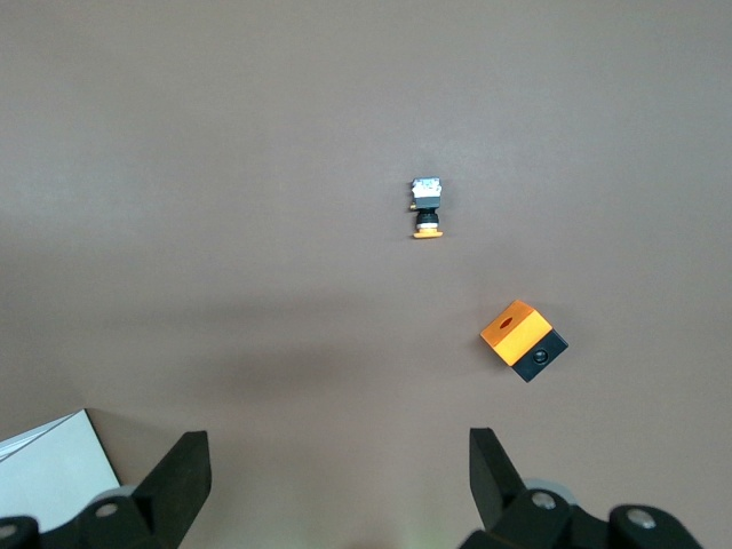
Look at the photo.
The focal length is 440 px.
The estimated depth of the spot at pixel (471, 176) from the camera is 0.595 meters.
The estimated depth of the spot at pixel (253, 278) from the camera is 0.619 meters.
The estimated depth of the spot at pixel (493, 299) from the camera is 0.616 meters.
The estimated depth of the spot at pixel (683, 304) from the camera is 0.612 meters.
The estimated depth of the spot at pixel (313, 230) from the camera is 0.609 meters.
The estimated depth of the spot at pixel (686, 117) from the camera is 0.579 meters.
